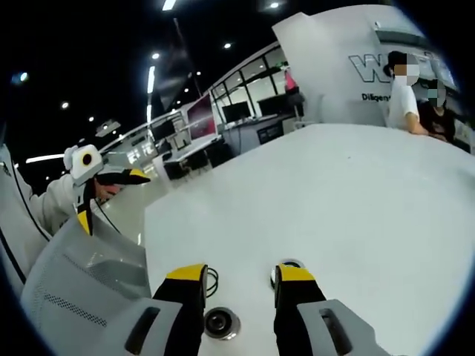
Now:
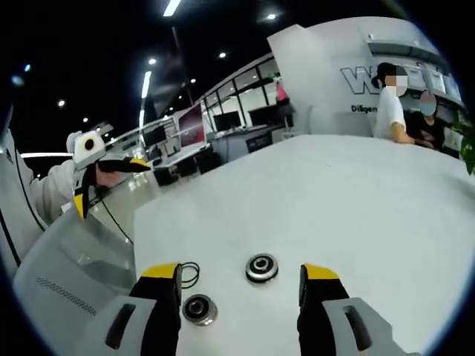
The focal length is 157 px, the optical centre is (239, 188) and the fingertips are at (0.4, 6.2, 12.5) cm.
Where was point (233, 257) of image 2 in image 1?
[254, 262]
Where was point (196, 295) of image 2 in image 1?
[217, 308]
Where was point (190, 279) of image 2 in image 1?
[209, 288]
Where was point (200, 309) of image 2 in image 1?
[222, 325]
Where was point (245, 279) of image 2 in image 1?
[270, 287]
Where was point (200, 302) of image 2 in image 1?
[221, 317]
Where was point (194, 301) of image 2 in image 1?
[215, 315]
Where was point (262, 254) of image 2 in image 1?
[287, 260]
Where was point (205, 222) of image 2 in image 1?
[221, 221]
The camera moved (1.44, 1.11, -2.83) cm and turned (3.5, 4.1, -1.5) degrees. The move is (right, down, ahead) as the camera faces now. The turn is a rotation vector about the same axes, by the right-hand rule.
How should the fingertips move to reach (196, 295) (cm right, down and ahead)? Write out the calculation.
Same point in image 1: (217, 308)
Lens distortion: too large to triangulate
Depth by eye ≈ 15.7 cm
Right of the camera ≈ -5.3 cm
Down from the camera ≈ 13.3 cm
Offset = (right, down, depth) − fingertips = (-5.3, 13.3, 15.7) − (0.4, 6.2, 12.5) = (-5.7, 7.1, 3.2) cm
Would the fingertips close on that exact spot? no
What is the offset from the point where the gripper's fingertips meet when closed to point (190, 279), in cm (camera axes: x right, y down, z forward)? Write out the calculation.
Same point in image 1: (209, 288)
Lens distortion: large, but it mostly cancels out here
Without the rotation = (209, 288) rotated by (-3.5, -4.1, 1.5) degrees = (193, 303)
Disparity in y = 303 − 279 = 24 px
Pixels from centre = 303 − 188 = 115 px
Depth = (focal length × move down − pixels from centre × move ahead) / disparity = (157 × 1.11 − 115 × (-2.83)) / 24 = (174.27 − (-325.45)) / 24 = 499.72 / 24 = 20.8 cm
Right of the camera ≈ -7.6 cm
Down from the camera ≈ 14.3 cm
Offset = (right, down, depth) − fingertips = (-7.6, 14.3, 20.8) − (0.4, 6.2, 12.5) = (-8.0, 8.1, 8.3) cm
Would the fingertips close on that exact spot? no
